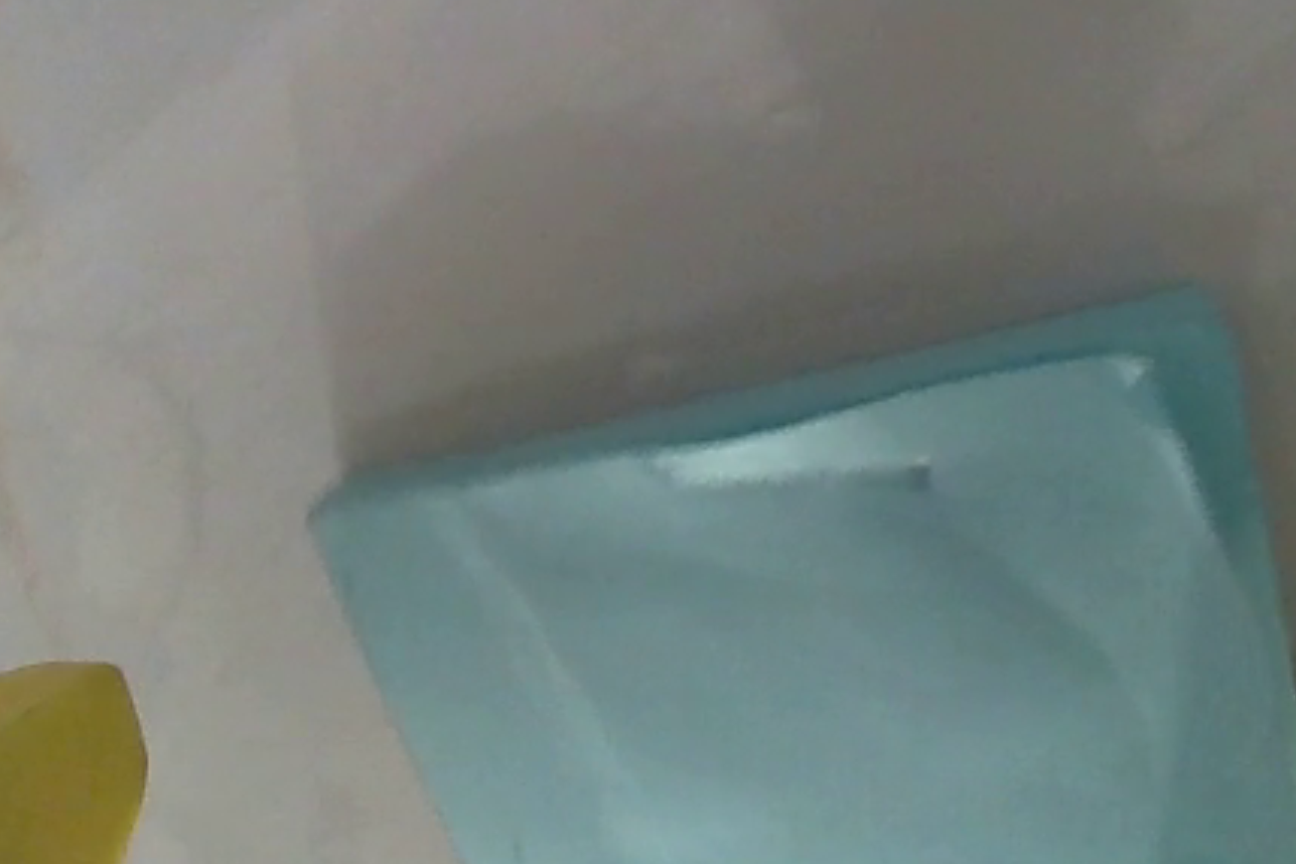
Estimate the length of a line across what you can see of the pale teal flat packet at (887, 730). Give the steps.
Real span ~ 7.2 cm
Endpoints: (443, 813), (1289, 655)
Apparent span = sqrt((1289 - 443)**2 + (813 - 655)**2) = 861 px
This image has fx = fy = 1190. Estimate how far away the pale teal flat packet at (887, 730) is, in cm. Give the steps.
Depth = focal length * real span / apparent span = 1190 * 7.2 / 861 = 10.0 cm
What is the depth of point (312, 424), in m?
0.10
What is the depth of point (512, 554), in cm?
9.7
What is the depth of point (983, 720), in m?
0.09
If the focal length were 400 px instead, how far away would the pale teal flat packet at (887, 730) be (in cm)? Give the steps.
Depth = focal length * real span / apparent span = 400 * 7.2 / 861 = 3.3 cm
